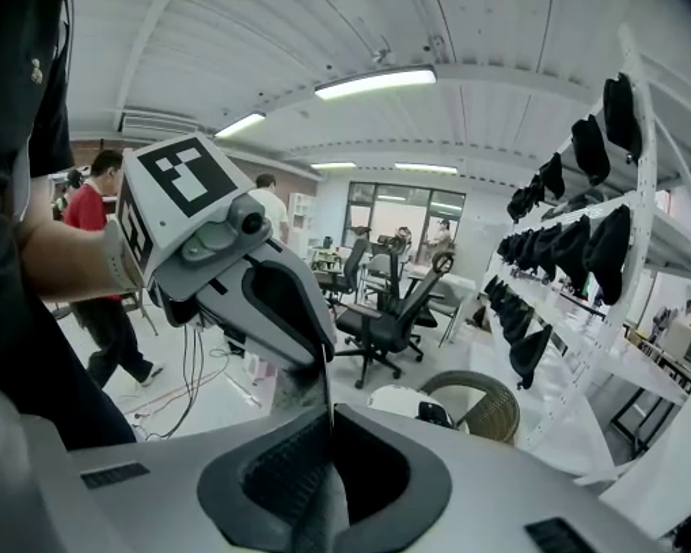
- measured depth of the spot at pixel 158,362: 108 centimetres
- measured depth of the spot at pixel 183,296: 10 centimetres
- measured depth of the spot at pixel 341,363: 151 centimetres
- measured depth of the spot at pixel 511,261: 131 centimetres
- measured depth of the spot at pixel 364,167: 386 centimetres
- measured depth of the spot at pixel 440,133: 230 centimetres
